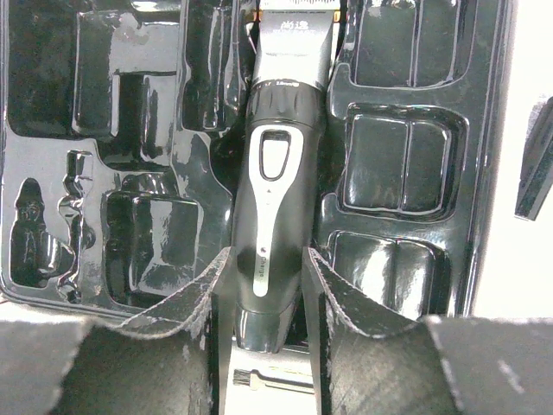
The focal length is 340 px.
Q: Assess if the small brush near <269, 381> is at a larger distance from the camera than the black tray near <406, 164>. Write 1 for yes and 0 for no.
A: 1
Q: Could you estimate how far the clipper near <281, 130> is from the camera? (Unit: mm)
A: Its depth is about 155 millimetres.
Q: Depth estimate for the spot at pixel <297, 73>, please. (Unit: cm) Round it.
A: The camera is 16 centimetres from the spot at pixel <297, 73>.
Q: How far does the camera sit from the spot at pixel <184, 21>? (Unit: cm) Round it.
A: Estimated at 17 centimetres.
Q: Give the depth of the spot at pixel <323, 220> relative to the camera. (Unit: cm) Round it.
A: It's 16 centimetres away.
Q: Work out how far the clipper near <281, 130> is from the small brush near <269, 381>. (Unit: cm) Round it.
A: I get 17 centimetres.
